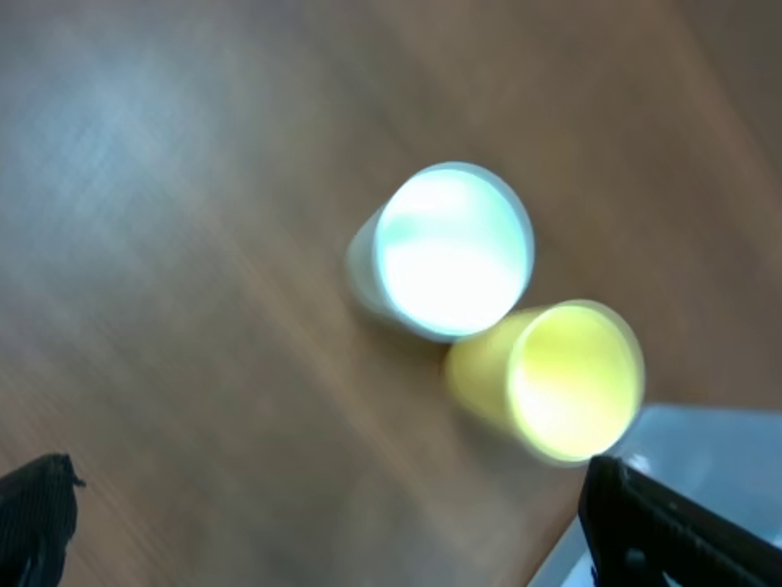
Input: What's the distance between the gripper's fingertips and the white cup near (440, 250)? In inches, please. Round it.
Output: 8 in.
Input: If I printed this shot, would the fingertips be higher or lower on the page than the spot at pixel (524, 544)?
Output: Higher.
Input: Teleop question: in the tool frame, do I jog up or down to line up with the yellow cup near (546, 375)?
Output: Down.
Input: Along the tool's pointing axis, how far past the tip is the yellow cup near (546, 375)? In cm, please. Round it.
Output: 19 cm.
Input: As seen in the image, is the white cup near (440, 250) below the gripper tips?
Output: No.
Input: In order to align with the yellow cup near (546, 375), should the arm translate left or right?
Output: Right.
